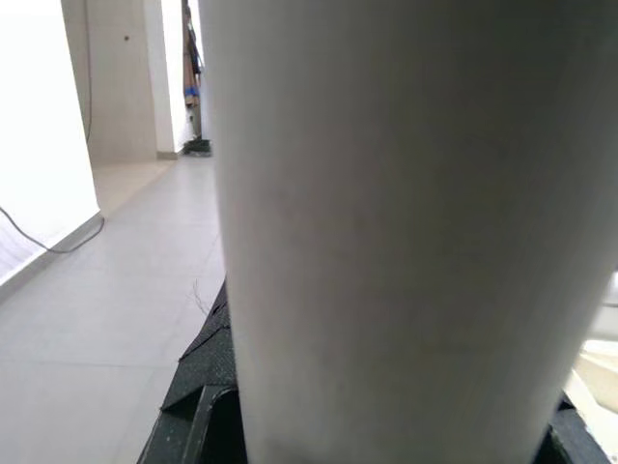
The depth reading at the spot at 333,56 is 1.8 inches.
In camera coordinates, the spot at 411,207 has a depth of 1.9 inches.
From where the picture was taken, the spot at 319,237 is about 2.2 inches away.
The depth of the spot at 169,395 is 2.8 inches.
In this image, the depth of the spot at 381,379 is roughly 2.3 inches.
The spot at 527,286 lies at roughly 2.1 inches from the camera.
